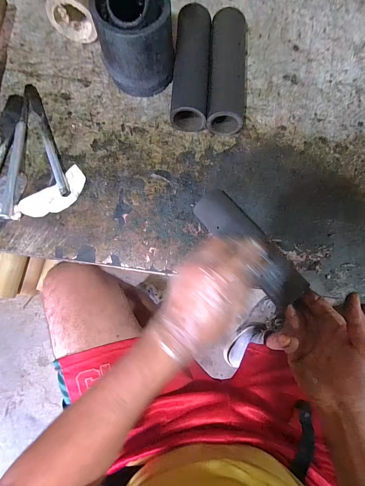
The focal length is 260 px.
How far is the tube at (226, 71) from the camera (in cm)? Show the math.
Endpoints: (232, 7), (225, 135)
Actual size ≈ 20.0 cm
Size in the image = √((232 - 225)² + (135 - 7)²) = 128 px
Distance from the camera = focal length · actual size / size in the image = 260 · 20.0 / 128 = 40.6 cm
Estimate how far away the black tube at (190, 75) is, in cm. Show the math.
Endpoints: (196, 3), (187, 132)
Actual size ≈ 20.1 cm
Size in the image = √((196 - 187)² + (132 - 3)²) = 129 px
Distance from the camera = focal length · actual size / size in the image = 260 · 20.1 / 129 = 40.5 cm
